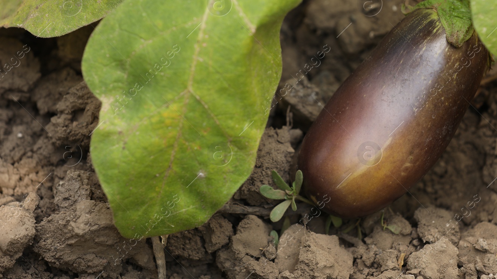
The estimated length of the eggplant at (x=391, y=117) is 131 mm.
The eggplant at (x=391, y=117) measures 69 mm across.
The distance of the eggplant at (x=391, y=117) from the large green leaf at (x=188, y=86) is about 118 mm.
